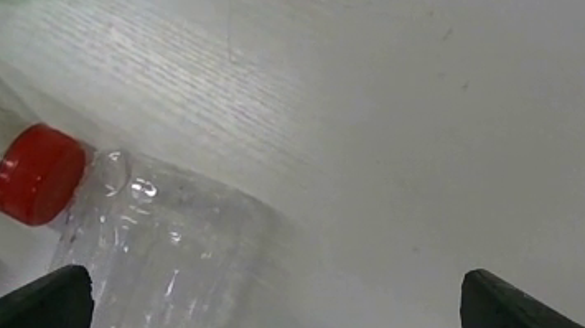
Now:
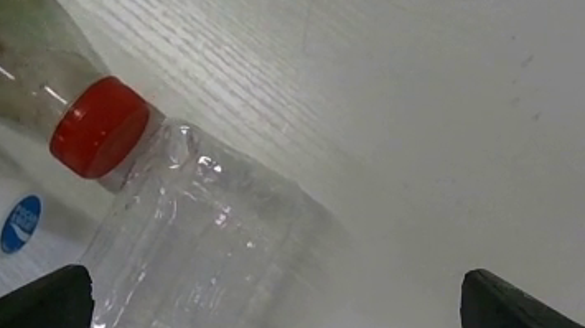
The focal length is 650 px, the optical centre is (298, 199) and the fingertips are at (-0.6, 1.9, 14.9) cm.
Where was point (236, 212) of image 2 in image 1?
[186, 226]
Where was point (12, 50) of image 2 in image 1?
out of view
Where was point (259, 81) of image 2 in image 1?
[192, 96]
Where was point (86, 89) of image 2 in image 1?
[15, 140]
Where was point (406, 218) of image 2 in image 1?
[355, 205]
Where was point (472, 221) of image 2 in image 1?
[420, 198]
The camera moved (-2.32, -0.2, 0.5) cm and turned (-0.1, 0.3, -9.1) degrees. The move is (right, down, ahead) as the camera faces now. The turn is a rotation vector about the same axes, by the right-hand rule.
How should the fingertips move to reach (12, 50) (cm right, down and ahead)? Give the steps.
In image 1: out of view, so can't triangulate
Estimated depth ≈ 24.9 cm
Right of the camera ≈ -11.1 cm
Down from the camera ≈ -5.8 cm
Offset = (right, down, depth) - fingertips = (-11.1, -5.8, 24.9) - (-0.6, 1.9, 14.9) = (-10.5, -7.7, 10.0) cm
Between the fingers? no
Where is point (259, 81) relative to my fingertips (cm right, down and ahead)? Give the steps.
In image 1: (192, 96)
Lens distortion: small
Without the rotation = (192, 96) rotated by (0.1, -0.3, 9.1) degrees = (206, 79)
Shift in x = 206 - 259 = -53 px
Pixels from centre = 206 - 298 = -92 px
Depth = (focal length · move right - pixels from centre · move ahead) / shift = (650 · (-2.32) - (-92) · 0.5) / (-53) = (-1508 - (-46)) / (-53) = -1462 / (-53) = 27.6 cm
Right of the camera = (x - centre x) · depth / focal length = (259 - 298) · 27.6 / 650 = -1.7 cm
Down from the camera = (y - centre y) · depth / focal length = (81 - 199) · 27.6 / 650 = -5.0 cm
Offset = (right, down, depth) - fingertips = (-1.7, -5.0, 27.6) - (-0.6, 1.9, 14.9) = (-1.1, -6.9, 12.7) cm
Between the fingers? no
